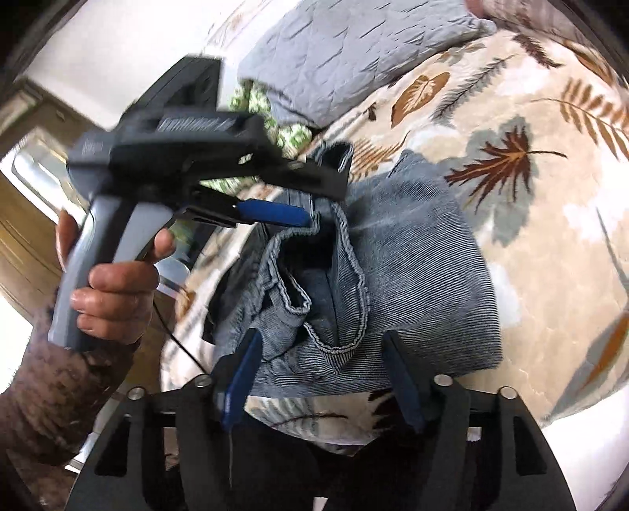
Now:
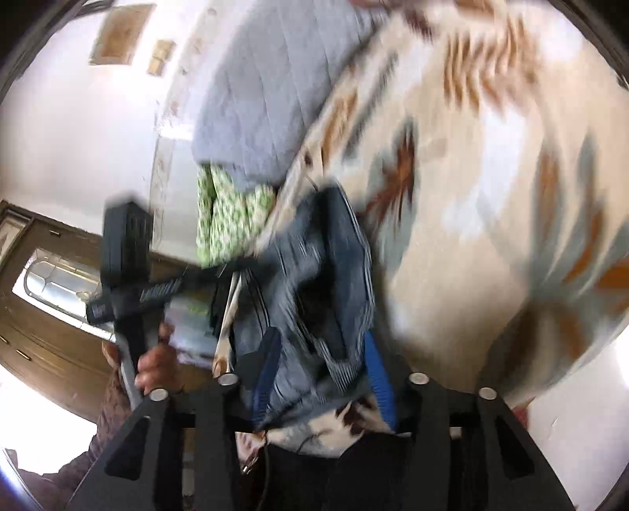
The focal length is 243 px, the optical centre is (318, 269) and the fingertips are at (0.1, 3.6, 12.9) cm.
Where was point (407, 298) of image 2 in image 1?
[523, 270]
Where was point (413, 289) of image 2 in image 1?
[531, 263]
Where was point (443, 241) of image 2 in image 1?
[565, 230]
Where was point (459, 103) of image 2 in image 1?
[578, 127]
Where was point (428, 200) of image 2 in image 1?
[548, 190]
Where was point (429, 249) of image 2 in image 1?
[551, 232]
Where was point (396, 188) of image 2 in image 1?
[506, 166]
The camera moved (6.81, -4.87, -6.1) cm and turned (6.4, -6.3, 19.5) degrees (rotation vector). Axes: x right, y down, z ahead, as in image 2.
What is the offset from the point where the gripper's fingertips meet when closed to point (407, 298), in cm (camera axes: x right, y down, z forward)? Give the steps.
In image 1: (523, 270)
Lens distortion: too large to triangulate
Estimated depth ≈ 15.3 cm
Right of the camera ≈ 5.9 cm
Down from the camera ≈ 2.0 cm
From the fingertips = (right, down, depth) − fingertips = (5.9, 2.0, 15.3) − (0.1, 3.6, 12.9) = (5.8, -1.6, 2.4) cm
Would closing now pinch that exact spot? no
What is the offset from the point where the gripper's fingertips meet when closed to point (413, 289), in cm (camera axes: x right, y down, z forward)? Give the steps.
In image 1: (531, 263)
Lens distortion: too large to triangulate
Estimated depth ≈ 15.1 cm
Right of the camera ≈ 6.2 cm
Down from the camera ≈ 1.4 cm
From the fingertips = (right, down, depth) − fingertips = (6.2, 1.4, 15.1) − (0.1, 3.6, 12.9) = (6.1, -2.2, 2.2) cm
Would closing now pinch that exact spot? no
